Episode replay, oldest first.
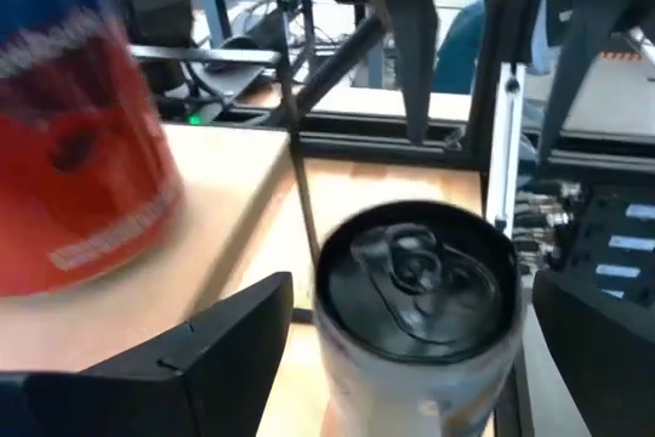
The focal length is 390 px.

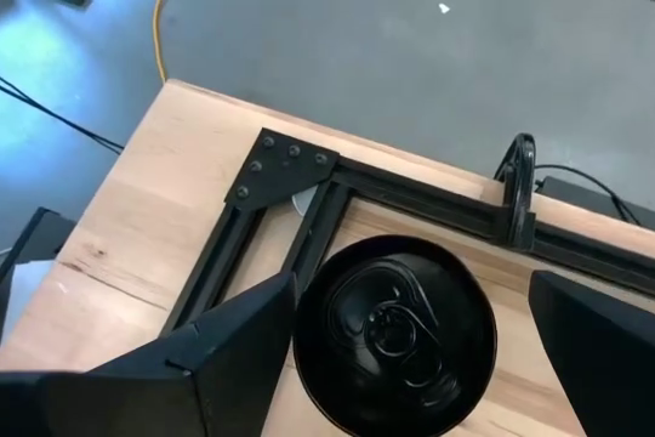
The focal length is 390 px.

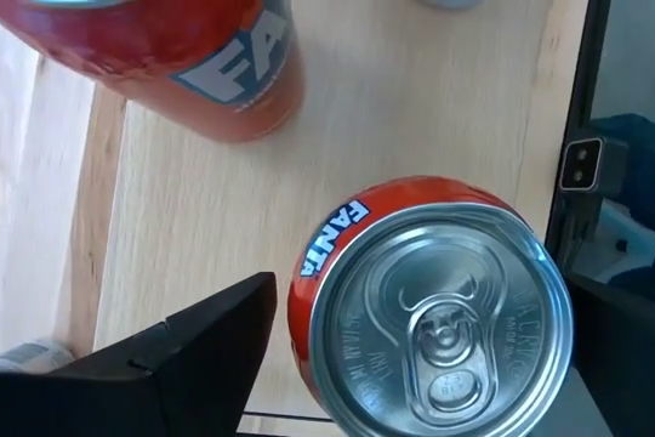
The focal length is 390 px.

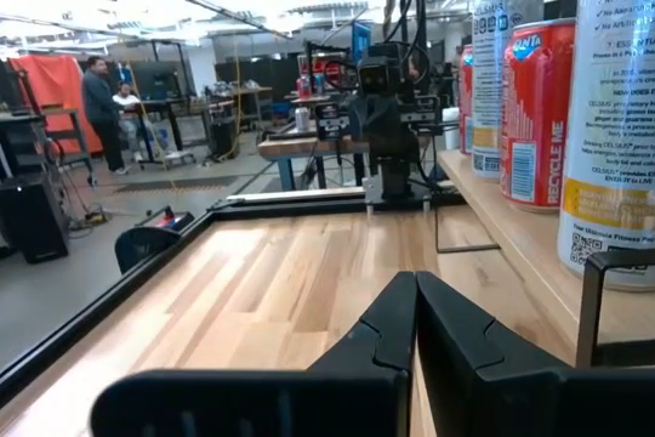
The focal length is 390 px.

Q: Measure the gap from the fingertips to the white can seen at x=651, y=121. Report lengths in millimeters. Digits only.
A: 116
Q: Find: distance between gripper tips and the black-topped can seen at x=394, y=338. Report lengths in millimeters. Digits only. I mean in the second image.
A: 15
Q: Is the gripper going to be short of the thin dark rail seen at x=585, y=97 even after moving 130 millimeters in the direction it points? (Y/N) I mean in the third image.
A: Y
